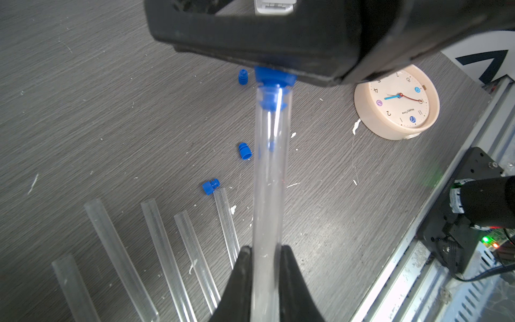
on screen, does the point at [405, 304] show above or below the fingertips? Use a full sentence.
The point at [405, 304] appears below the fingertips in the 2D image.

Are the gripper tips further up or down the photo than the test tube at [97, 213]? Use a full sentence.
In the photo, the gripper tips appear further down.

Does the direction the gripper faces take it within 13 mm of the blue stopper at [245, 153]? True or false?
False

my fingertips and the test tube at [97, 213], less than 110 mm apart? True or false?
False

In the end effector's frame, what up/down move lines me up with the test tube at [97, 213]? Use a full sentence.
The TCP, moving up or down in the gripper's frame to center on the test tube at [97, 213], needs to go 65 mm down.

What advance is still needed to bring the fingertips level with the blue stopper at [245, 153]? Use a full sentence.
The approach depth from the fingertips to the blue stopper at [245, 153] is about 166 mm.

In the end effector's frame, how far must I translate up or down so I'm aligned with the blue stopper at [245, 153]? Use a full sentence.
The up/down move of the end effector in its own frame that lines it up with the blue stopper at [245, 153] is 24 mm down.

